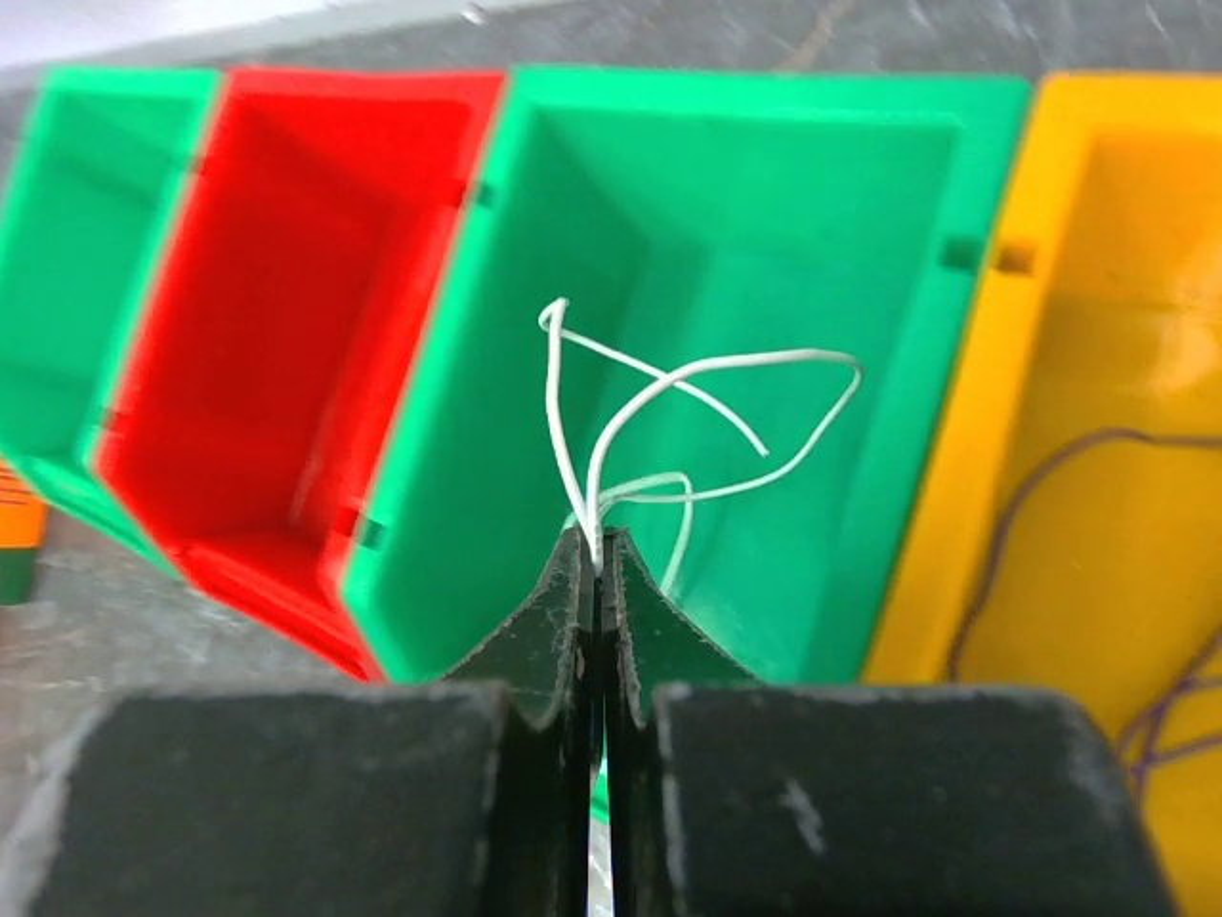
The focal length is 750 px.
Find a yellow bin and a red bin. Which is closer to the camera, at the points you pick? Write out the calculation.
Yellow bin: pixel (1062, 558), depth ≈ 18.3 cm
Red bin: pixel (249, 421), depth ≈ 27.6 cm
Depths: 18.3 < 27.6
Answer: yellow bin
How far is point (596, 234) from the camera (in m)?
0.223
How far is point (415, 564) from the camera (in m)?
0.190
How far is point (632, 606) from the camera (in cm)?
10.3
